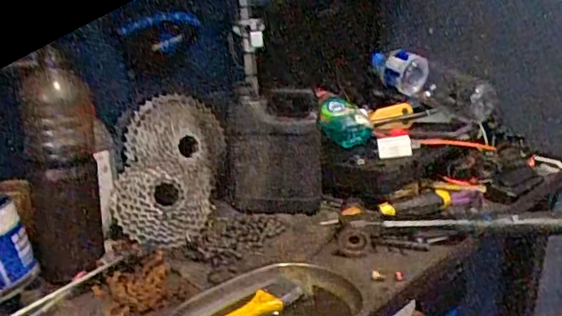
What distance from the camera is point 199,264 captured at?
685mm

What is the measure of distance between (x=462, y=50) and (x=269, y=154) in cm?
42.4

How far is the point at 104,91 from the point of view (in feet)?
2.43

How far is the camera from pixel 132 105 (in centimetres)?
77.9

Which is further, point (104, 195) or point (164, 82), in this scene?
point (164, 82)

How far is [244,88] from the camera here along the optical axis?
31.28 inches

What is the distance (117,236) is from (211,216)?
5.04 inches

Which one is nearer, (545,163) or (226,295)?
(226,295)

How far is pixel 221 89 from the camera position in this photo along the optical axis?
81.5 cm

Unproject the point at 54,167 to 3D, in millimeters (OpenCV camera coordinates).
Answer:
(-244, 10, 601)

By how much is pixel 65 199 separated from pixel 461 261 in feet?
1.62

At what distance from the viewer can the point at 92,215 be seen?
641mm

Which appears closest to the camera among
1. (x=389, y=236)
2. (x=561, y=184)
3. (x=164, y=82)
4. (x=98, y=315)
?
(x=98, y=315)

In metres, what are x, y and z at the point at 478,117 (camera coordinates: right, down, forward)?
(0.345, -0.071, 0.972)

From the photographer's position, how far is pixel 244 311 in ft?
1.90

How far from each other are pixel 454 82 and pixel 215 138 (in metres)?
0.47

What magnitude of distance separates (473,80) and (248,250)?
580 mm

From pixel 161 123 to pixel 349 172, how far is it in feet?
0.94

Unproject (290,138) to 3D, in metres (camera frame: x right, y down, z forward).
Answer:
(0.013, -0.027, 0.795)

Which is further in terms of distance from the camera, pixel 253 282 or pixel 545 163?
pixel 545 163

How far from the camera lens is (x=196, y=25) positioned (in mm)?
783

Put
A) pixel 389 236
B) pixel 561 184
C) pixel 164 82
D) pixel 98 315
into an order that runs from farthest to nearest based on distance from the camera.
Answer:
pixel 561 184 → pixel 164 82 → pixel 389 236 → pixel 98 315

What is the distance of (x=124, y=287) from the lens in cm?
62.8
